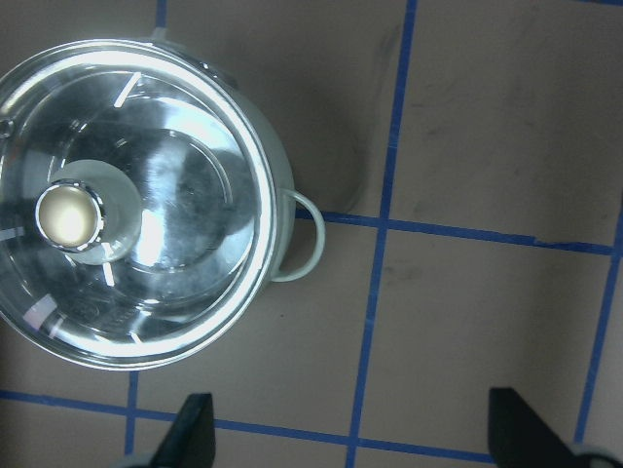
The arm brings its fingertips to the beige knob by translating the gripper 159 mm to the left, 63 mm up and 115 mm forward.
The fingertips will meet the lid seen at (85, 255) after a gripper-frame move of 161 mm to the left, 32 mm up and 136 mm forward.
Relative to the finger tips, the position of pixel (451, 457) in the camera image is lower.
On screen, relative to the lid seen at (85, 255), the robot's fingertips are lower.
